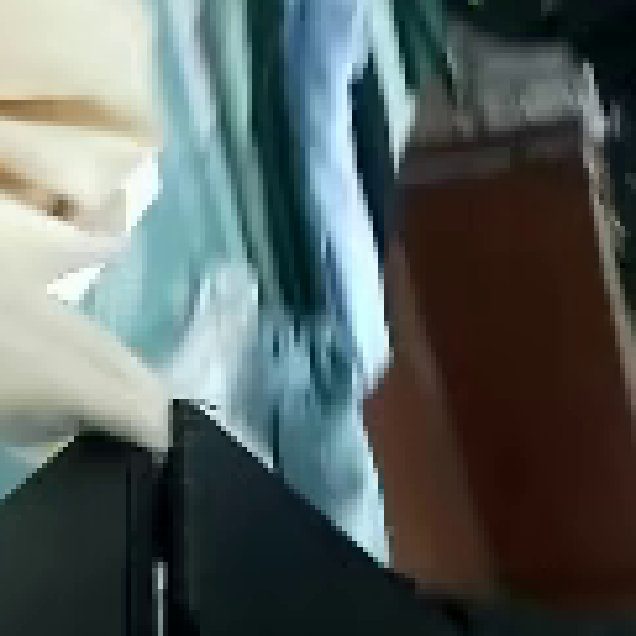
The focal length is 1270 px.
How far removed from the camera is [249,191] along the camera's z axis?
3.128 ft

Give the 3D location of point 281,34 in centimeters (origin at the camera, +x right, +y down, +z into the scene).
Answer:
(-3.0, -23.3, 102.9)

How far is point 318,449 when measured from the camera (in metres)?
0.788

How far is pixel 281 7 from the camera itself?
103.3 cm

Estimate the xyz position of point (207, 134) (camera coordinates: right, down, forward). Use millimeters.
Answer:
(-77, -129, 879)

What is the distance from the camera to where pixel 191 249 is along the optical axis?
32.44 inches

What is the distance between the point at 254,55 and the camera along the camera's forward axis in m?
1.001

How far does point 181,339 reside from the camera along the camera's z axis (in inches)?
30.99

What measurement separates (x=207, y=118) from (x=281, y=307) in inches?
6.16

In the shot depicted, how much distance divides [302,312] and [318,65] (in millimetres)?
212

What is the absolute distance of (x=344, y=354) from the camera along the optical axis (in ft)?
2.926

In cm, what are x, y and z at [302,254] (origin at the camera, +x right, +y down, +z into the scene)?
(-1.2, -4.9, 98.9)

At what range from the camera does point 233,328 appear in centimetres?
83.6

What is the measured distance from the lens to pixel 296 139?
100.9cm
